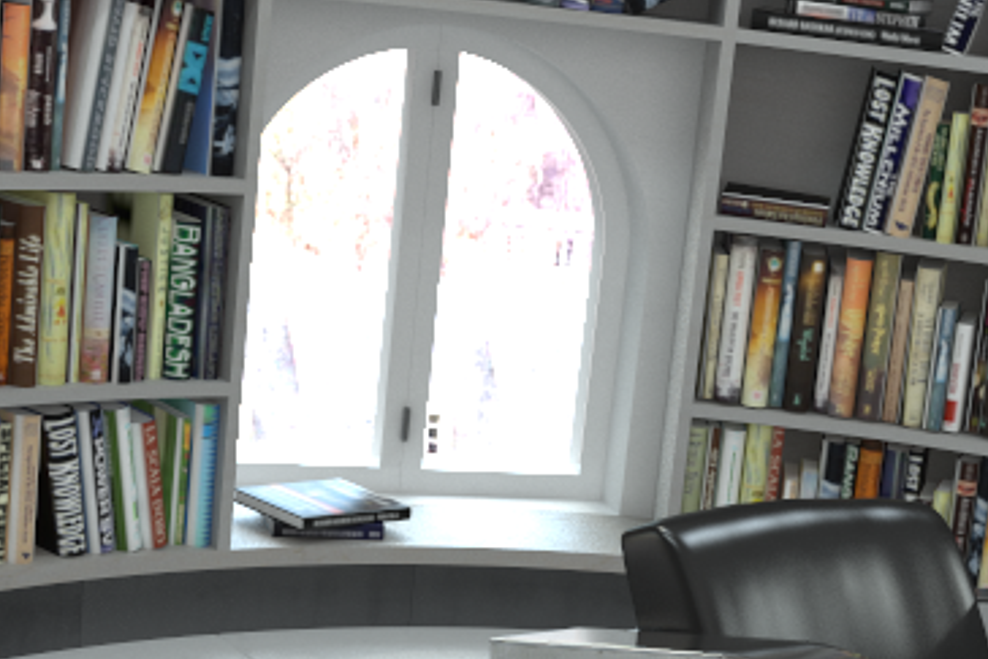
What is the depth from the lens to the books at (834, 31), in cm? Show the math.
Opposite edges: (750, 17), (940, 42)
True size across the view ≈ 40.0 cm
Size in the image = √((940 - 750)² + (42 - 17)²) = 192 px
Focal length ≈ 2410 px
Depth = focal length · true size / size in the image = 2410 · 40.0 / 192 = 502.1 cm
